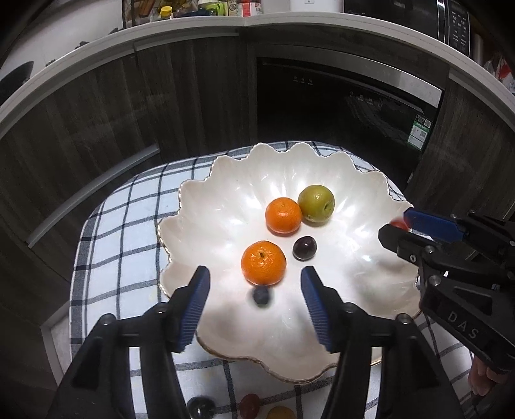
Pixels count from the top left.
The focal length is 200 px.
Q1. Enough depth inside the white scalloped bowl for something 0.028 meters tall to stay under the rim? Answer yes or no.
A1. Yes.

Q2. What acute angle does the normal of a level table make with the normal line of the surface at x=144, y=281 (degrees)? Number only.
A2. 0

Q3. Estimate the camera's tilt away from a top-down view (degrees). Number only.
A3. 43

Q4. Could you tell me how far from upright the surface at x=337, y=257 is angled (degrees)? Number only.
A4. 87

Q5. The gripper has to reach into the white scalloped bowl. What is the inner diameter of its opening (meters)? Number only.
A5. 0.265

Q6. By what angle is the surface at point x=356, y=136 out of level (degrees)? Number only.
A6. 87

